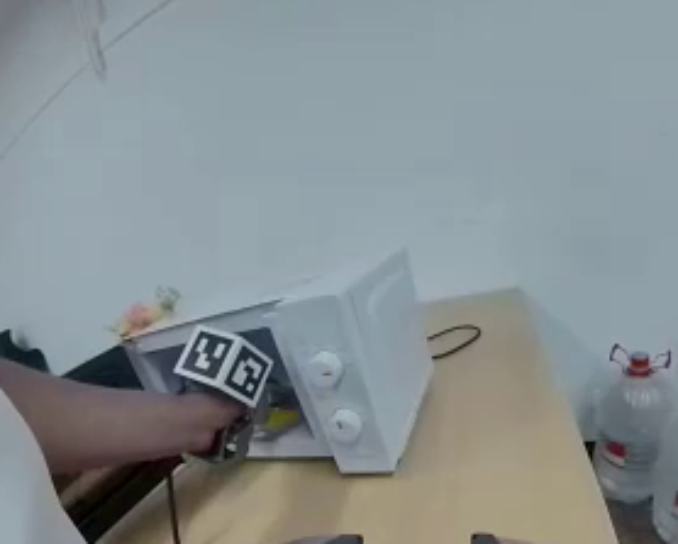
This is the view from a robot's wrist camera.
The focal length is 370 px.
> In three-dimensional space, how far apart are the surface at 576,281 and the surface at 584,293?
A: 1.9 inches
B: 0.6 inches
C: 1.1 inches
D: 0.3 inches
A
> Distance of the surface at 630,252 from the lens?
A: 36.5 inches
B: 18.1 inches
A
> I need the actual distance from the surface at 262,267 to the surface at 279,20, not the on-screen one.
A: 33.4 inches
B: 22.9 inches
A
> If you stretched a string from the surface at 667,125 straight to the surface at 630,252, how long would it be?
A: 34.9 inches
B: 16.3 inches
B
